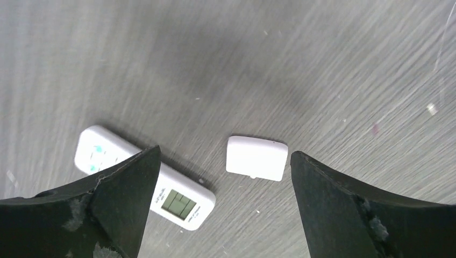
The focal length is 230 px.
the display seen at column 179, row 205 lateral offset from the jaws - left: 0.043m
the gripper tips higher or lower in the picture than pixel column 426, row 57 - lower
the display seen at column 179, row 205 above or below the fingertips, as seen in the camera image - below
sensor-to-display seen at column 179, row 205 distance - 0.212m
